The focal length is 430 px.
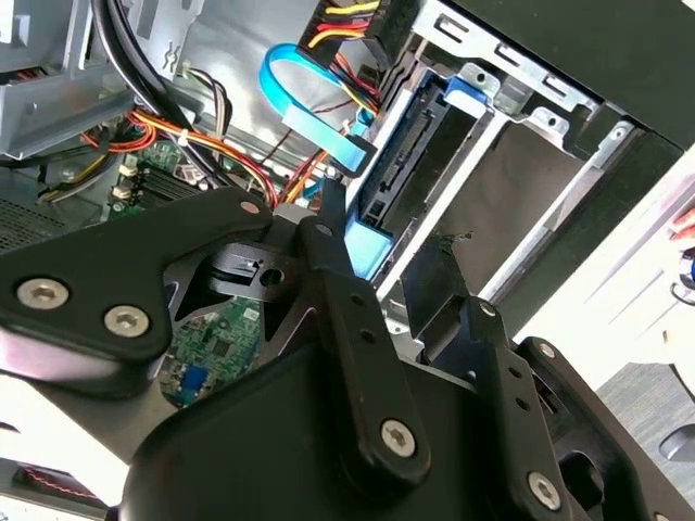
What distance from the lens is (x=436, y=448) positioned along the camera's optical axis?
0.073 m

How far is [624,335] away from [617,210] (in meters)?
0.322

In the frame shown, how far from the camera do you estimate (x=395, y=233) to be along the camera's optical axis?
20.7cm

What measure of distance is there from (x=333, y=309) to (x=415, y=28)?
114 millimetres

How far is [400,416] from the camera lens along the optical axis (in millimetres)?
68

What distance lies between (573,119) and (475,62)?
0.047 metres

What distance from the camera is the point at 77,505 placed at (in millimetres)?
309

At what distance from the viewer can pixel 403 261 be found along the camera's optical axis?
213 mm

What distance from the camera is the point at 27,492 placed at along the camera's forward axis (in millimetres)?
300

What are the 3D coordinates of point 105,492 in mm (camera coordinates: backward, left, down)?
(-60, 34, 33)

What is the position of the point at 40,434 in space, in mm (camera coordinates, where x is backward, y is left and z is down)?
(-63, 46, 26)

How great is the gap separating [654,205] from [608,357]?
173mm

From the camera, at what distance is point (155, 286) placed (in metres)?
0.074

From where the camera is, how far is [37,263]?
0.067m

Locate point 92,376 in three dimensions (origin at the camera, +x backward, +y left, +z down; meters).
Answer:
(-0.062, 0.037, 0.017)

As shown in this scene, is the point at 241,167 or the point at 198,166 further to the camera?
the point at 241,167

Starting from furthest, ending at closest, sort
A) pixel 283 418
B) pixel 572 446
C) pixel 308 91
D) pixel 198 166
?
pixel 308 91
pixel 198 166
pixel 572 446
pixel 283 418

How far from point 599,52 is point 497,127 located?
44mm

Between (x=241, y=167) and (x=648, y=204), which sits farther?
(x=648, y=204)

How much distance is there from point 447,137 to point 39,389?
0.547ft

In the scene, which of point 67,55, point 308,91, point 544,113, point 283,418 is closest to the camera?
point 283,418

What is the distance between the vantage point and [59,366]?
61 millimetres

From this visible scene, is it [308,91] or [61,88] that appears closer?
[61,88]
